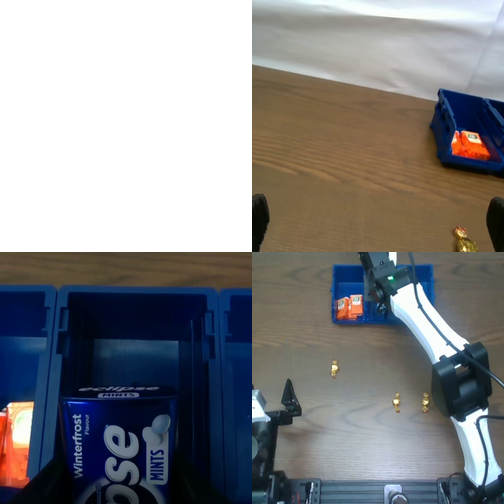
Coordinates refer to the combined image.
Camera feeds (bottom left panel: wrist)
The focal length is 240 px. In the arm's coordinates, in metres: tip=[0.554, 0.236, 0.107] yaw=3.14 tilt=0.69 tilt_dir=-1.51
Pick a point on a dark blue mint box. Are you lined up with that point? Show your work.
Dark blue mint box: at (116, 453)
Spot straight below the gripper: (126, 448)
Gap right in the picture: about -0.002 m
Gap up in the picture: about 0.001 m
Picture right, in the arm's axes = (cos(yaw), sin(yaw)) = (cos(3.14), sin(3.14)) = (-1.000, 0.002)
Picture up, in the arm's axes = (-sin(yaw), cos(yaw)) = (-0.002, -1.000)
Move = gap right * picture right + gap up * picture up = -0.002 * (-1.000, 0.002) + 0.001 * (-0.002, -1.000) = (0.002, -0.001) m
New position = tip + move = (0.554, 0.236) + (0.002, -0.001) = (0.556, 0.235) m
Length of the move = sqrt(0.002^2 + (-0.001)^2) = 0.002 m
Lined up (within 0.02 m)? 0.002 < 0.02, so yes
